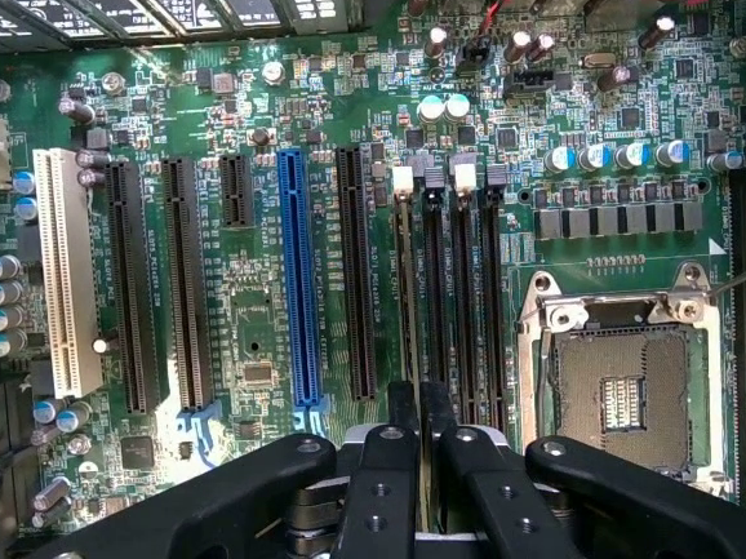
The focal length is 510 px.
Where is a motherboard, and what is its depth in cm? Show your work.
Pixel: (258, 233)
Edges: (0, 265), (731, 230)
Span in pixels = sqrt((731 - 0)^2 + (265 - 230)^2) = 732 px
Real span: about 27.0 cm
Depth = focal length * real span / span in pixels = 510 * 27.0 / 732 = 18.8 cm
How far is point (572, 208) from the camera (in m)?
0.187
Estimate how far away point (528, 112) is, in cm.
18.7
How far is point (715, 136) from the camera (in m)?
0.187
